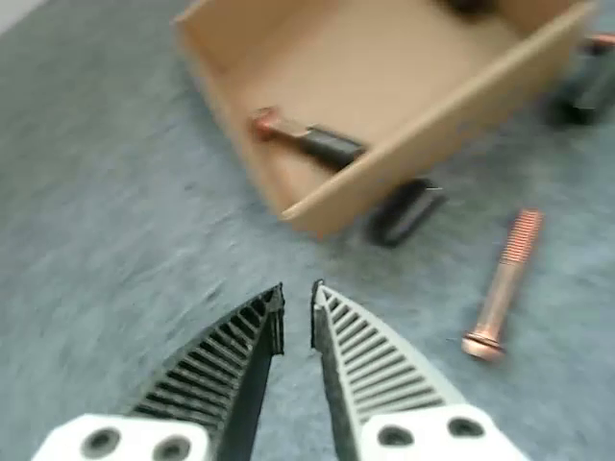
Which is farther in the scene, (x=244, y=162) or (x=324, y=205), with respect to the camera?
(x=244, y=162)

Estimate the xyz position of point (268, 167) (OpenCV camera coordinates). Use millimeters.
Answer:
(-22, -36, 248)

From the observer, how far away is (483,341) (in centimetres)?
19.8

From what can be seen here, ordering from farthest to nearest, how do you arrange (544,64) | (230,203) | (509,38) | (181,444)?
(230,203)
(509,38)
(544,64)
(181,444)

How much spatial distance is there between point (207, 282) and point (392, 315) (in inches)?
4.55

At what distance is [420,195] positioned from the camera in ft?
0.713

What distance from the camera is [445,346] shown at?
21.1 centimetres

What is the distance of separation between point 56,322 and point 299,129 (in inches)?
8.63

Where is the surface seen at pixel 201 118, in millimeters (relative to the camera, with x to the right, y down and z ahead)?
(-72, -77, 297)

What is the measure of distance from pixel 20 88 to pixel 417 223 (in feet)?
1.186

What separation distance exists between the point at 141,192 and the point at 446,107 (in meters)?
0.213

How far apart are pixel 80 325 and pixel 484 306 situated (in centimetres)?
25.9

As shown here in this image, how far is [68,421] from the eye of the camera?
286 mm

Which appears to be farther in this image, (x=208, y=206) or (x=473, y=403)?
(x=208, y=206)

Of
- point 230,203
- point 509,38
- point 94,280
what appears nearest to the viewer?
point 509,38

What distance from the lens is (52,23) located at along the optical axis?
378 mm

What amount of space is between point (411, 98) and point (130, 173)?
0.199 m

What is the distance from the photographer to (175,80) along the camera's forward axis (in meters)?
0.312

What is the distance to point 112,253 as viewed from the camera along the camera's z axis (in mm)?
300

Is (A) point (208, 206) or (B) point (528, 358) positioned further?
(A) point (208, 206)

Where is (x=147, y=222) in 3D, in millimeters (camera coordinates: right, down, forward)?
(-108, -6, 295)

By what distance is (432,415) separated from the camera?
0.252 ft

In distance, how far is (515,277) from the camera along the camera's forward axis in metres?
0.201
